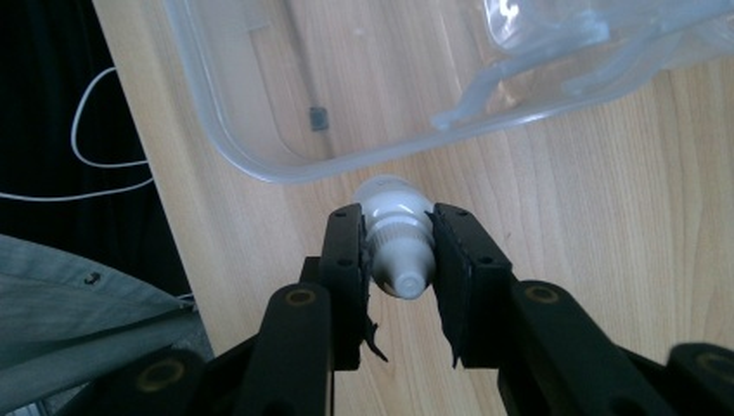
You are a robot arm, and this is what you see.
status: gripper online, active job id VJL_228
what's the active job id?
The active job id is VJL_228.
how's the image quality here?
A bit soft and grainy
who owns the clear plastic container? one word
Unknown
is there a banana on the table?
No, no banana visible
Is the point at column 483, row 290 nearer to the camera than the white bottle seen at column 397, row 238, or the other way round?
point at column 483, row 290
